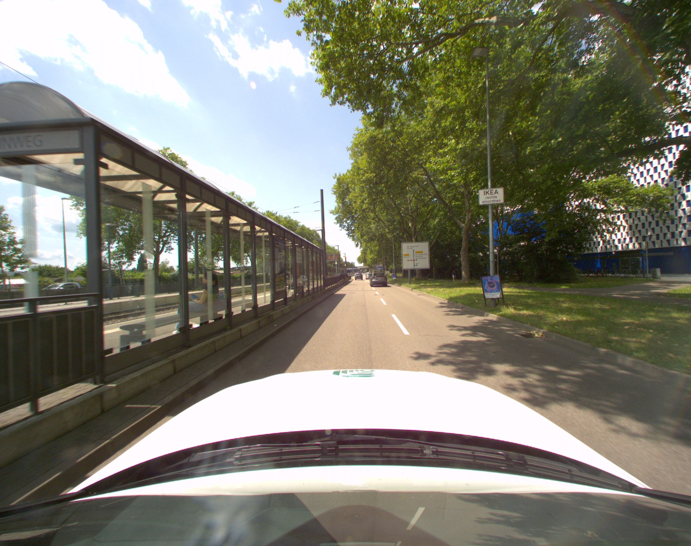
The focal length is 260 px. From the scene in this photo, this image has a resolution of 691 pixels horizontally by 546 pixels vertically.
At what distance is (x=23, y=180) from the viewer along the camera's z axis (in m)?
3.60

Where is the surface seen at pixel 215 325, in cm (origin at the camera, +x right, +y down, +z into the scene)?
(-266, 104, 507)

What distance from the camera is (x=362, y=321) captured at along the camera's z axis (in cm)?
814

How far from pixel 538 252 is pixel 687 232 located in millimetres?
13935

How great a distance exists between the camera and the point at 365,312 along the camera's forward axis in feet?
33.2

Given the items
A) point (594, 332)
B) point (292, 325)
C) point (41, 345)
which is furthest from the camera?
point (292, 325)

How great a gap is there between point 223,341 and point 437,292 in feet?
47.7

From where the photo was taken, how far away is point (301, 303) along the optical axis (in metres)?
11.2

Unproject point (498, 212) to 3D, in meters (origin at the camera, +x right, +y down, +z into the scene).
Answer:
(23.46, -9.30, 41.06)

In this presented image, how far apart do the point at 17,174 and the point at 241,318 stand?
408 centimetres

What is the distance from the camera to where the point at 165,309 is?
13.0 metres

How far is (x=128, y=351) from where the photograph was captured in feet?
10.4

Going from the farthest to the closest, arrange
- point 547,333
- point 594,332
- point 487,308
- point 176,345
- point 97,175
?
1. point 487,308
2. point 547,333
3. point 594,332
4. point 176,345
5. point 97,175

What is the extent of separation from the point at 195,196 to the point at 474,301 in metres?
10.9

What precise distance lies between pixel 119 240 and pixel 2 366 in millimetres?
40128

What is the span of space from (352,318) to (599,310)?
756 centimetres

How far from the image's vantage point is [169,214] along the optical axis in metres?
5.80

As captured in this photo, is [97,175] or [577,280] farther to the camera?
[577,280]

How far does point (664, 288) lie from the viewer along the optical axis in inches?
678

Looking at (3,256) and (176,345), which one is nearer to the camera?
(176,345)

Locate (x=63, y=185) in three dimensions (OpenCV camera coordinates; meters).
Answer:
(-4.54, -1.34, 4.09)

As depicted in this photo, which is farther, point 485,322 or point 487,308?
point 487,308

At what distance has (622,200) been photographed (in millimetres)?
20244
